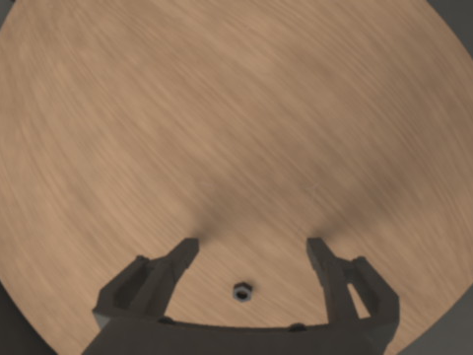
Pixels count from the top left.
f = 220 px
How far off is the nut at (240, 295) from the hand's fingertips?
About 4.2 centimeters straight-line.
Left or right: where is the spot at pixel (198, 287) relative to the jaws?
Left, judging by the image.
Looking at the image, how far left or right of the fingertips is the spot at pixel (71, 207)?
15.8 centimeters left, more or less.
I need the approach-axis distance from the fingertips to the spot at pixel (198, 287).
0.5 centimeters in the pointing direction.
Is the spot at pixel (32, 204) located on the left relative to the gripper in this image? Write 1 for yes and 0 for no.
1
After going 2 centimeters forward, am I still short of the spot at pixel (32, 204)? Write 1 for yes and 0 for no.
0
